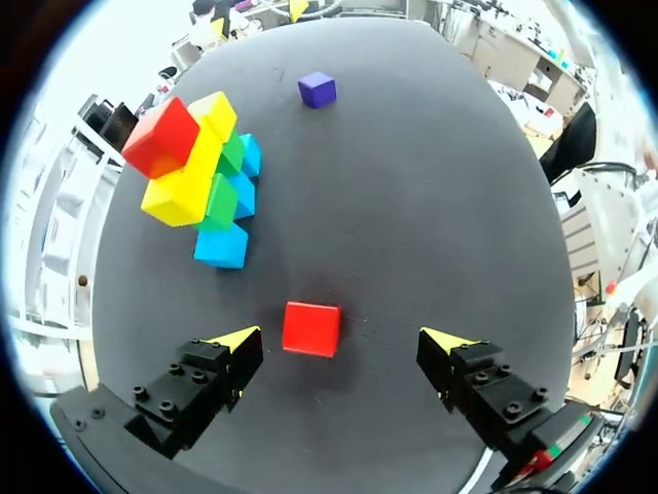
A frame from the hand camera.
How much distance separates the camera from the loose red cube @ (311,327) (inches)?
4.8 in
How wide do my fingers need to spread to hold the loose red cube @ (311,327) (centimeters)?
3.5 cm
